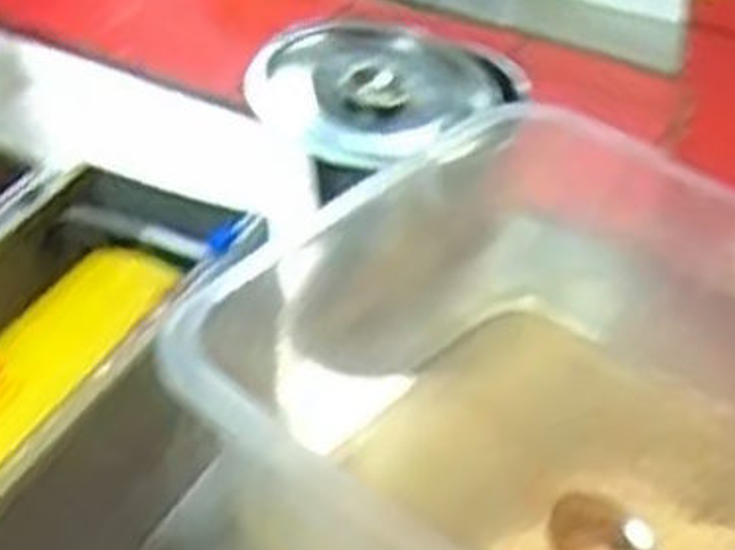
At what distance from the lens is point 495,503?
2.653ft

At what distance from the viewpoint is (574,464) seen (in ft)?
2.64

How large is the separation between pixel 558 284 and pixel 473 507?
0.19m

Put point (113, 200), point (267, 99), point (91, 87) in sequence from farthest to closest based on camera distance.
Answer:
point (91, 87) → point (267, 99) → point (113, 200)

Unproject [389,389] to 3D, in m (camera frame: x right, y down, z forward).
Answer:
(0.014, 0.068, 0.883)

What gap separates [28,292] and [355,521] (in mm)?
261

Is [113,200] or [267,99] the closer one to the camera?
[113,200]

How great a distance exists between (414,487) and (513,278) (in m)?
0.20

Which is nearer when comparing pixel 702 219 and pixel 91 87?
pixel 702 219

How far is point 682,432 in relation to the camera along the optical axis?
822mm

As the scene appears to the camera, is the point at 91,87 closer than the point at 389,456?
No

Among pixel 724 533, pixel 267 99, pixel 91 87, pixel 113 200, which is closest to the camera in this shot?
pixel 724 533

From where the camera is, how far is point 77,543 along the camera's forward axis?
830 millimetres

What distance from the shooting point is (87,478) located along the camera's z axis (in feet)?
2.71

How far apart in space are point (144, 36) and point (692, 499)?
769mm

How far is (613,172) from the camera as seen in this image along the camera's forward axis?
0.83 meters

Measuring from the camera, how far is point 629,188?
82.8 cm

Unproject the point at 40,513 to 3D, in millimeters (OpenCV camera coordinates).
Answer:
(-176, 128, 822)

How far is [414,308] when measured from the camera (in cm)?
89.9

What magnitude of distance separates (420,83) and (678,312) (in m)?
0.24

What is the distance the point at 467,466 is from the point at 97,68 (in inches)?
22.80

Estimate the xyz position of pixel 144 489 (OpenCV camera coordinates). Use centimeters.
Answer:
(-12.2, 11.8, 83.5)

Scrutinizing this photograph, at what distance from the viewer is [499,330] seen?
87.7cm
